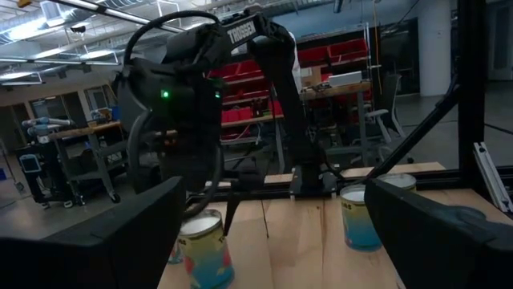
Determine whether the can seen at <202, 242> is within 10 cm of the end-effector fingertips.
no
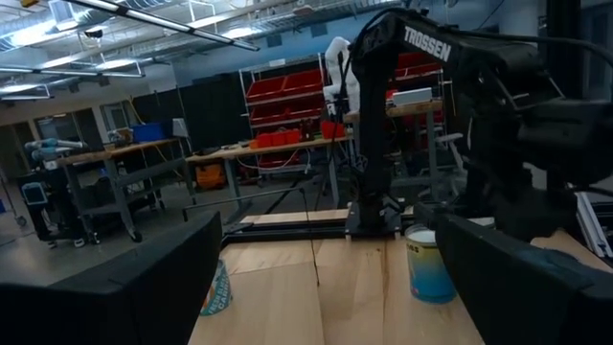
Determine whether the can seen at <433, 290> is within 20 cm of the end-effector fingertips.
no
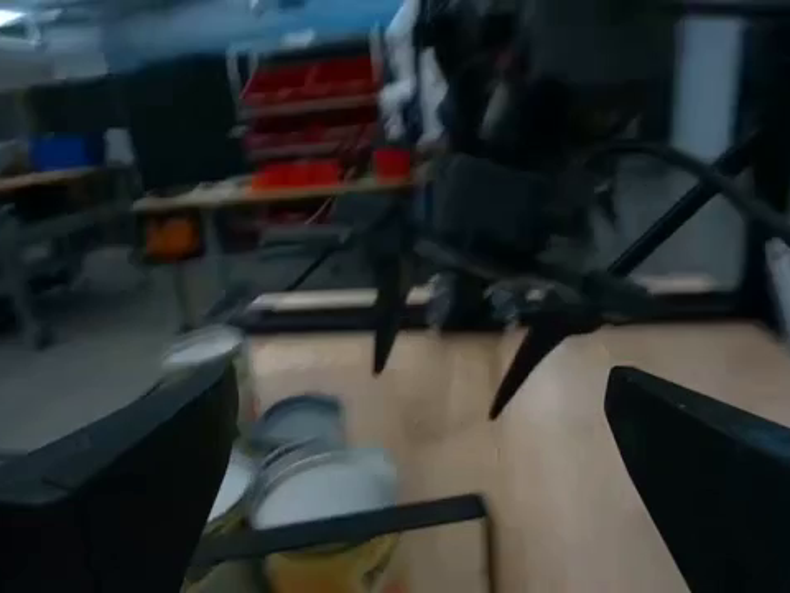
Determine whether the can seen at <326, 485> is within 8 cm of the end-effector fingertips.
no
